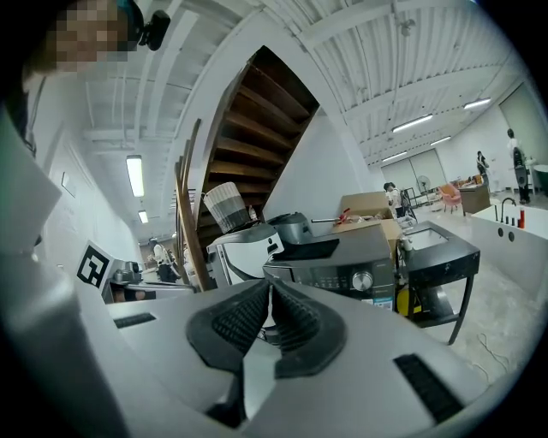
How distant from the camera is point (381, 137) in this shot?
2808 mm

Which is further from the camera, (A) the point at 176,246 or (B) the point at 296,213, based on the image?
(A) the point at 176,246

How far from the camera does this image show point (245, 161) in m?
1.627

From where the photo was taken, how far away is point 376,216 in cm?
123.9

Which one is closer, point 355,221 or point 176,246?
point 355,221

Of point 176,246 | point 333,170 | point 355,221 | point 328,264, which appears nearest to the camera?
point 328,264

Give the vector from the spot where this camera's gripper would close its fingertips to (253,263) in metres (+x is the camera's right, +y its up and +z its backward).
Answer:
(-0.159, -0.309, -0.856)

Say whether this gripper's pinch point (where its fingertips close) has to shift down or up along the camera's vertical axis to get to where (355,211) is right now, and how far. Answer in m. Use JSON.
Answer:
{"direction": "up", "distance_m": 0.110}

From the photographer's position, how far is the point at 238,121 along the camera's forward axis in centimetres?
110.4

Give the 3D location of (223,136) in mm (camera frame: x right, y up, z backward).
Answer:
(-554, 864, -1212)

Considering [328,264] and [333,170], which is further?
[333,170]

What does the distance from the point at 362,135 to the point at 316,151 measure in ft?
7.523

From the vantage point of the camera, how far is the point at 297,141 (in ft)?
6.034

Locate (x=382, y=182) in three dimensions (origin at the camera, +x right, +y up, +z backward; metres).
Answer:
(4.765, 1.508, -4.706)

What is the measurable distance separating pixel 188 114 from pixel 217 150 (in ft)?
1.676

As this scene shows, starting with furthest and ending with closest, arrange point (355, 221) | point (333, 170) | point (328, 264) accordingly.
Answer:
point (333, 170) → point (355, 221) → point (328, 264)

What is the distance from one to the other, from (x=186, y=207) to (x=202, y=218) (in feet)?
0.925

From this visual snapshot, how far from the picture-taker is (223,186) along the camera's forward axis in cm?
113.3

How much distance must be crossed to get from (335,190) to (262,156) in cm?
111.1

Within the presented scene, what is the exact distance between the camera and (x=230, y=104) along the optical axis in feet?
2.951

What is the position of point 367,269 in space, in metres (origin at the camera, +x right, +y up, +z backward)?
(0.302, -0.173, -0.354)

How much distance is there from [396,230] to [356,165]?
1.275 meters

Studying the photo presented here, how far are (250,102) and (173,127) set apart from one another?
1093 millimetres

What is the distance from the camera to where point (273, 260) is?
2.350 feet

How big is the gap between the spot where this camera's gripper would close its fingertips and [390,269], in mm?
437

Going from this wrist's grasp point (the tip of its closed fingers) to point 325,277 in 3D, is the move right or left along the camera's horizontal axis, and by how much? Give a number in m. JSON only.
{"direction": "right", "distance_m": 0.198}

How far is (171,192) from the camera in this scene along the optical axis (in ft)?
8.673
